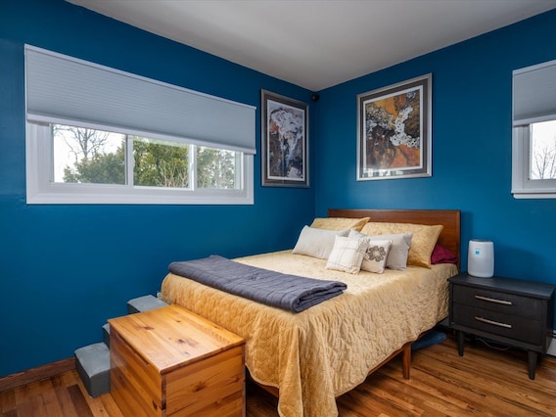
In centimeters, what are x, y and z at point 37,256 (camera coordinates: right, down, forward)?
(-168, 34, 216)

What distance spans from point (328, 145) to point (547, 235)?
242cm

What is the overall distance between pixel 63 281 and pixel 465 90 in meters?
3.74

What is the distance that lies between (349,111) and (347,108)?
66 mm

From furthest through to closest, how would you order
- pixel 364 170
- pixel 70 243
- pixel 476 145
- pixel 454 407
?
pixel 364 170 → pixel 476 145 → pixel 70 243 → pixel 454 407

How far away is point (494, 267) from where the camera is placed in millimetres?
2655

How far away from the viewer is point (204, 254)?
3070mm

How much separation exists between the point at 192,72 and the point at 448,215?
2.81 m

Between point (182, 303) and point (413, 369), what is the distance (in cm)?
175

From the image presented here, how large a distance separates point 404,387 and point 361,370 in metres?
0.55

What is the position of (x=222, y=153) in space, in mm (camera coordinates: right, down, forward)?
(-589, -590, 3278)

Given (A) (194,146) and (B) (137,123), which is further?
(A) (194,146)

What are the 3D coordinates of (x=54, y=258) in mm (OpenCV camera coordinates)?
(-1606, 363, 2217)

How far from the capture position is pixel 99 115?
7.75ft

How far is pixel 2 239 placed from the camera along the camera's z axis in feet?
6.70

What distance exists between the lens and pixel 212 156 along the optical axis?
126 inches

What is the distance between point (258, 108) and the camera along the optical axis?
11.5 feet

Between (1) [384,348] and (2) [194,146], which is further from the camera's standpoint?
(2) [194,146]

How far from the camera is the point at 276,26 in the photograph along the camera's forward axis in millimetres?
2600

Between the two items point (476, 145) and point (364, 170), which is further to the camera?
point (364, 170)

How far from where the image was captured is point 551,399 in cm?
187

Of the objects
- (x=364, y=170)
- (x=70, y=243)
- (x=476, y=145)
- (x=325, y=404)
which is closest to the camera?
(x=325, y=404)

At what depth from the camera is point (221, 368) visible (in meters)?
1.57
